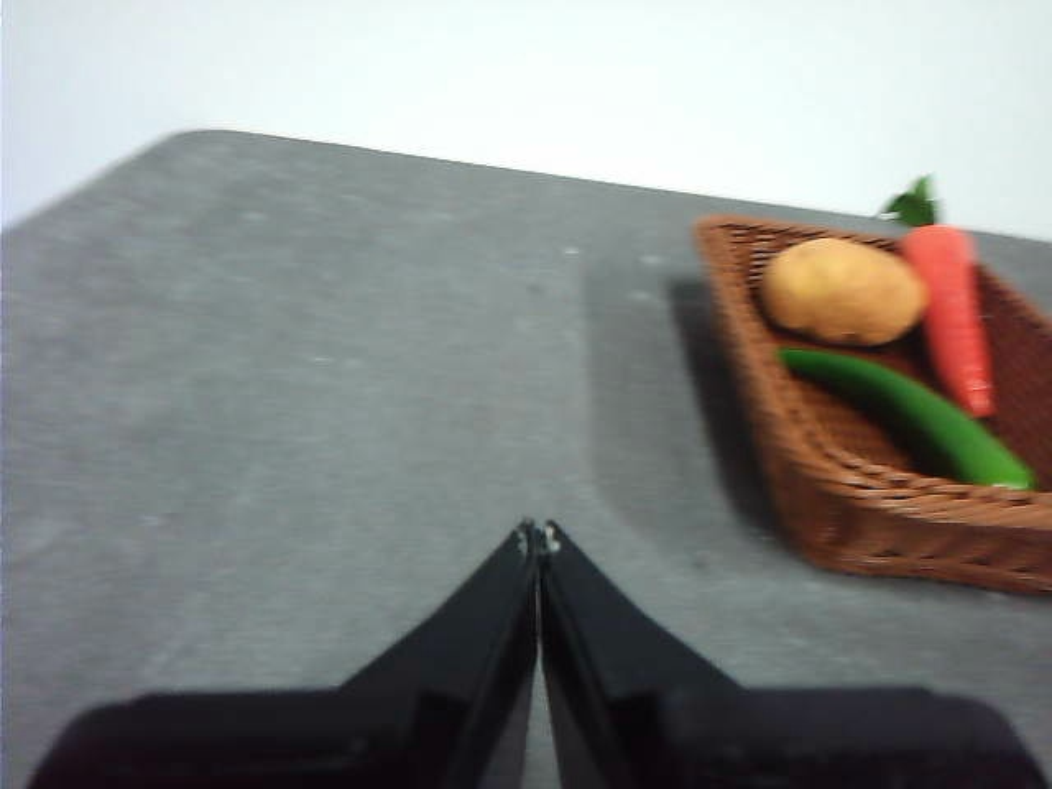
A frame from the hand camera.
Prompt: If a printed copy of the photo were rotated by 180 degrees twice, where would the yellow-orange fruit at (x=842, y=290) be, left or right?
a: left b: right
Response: b

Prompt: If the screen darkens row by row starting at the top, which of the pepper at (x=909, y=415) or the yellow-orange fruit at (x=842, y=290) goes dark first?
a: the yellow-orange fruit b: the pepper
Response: a

